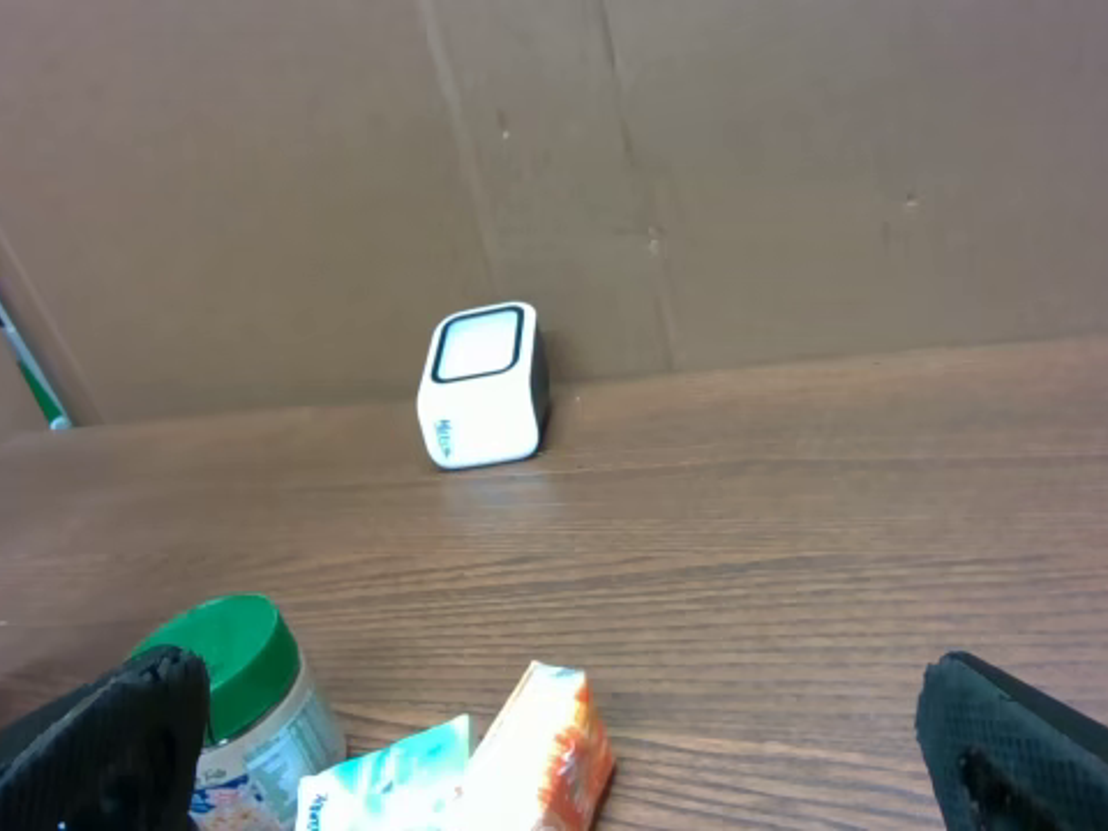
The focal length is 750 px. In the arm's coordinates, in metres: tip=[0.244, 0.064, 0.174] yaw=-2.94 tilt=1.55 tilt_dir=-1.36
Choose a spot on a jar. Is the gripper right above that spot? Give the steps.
Jar: at (275, 737)
Going straight down, the gripper lands: below the picture
Error right in the picture ≈ -0.146 m
Error up in the picture ≈ 0.130 m
Picture right, in the arm's axes = (cos(yaw), sin(yaw)) = (cos(-2.94), sin(-2.94)) = (-0.980, -0.200)
Picture up, in the arm's axes = (-sin(yaw), cos(yaw)) = (0.200, -0.980)
Move = error right · picture right + error up · picture up = -0.146 · (-0.980, -0.200) + 0.130 · (0.200, -0.980) = (0.169, -0.098) m
Target = tip + move = (0.244, 0.064) + (0.169, -0.098) = (0.413, -0.034) m
Length of the move = √(0.169² + (-0.098)²) = 0.195 m
Lined up (within 0.02 m)? 0.195 ≥ 0.02, so no
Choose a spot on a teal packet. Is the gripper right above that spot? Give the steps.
Teal packet: at (386, 792)
Going straight down, the gripper lands: below the picture
Error right in the picture ≈ -0.107 m
Error up in the picture ≈ 0.119 m
Picture right, in the arm's axes = (cos(yaw), sin(yaw)) = (cos(-2.94), sin(-2.94)) = (-0.980, -0.200)
Picture up, in the arm's axes = (-sin(yaw), cos(yaw)) = (0.200, -0.980)
Move = error right · picture right + error up · picture up = -0.107 · (-0.980, -0.200) + 0.119 · (0.200, -0.980) = (0.129, -0.095) m
Target = tip + move = (0.244, 0.064) + (0.129, -0.095) = (0.373, -0.031) m
Length of the move = √(0.129² + (-0.095)²) = 0.160 m
Lined up (within 0.02 m)? 0.160 ≥ 0.02, so no
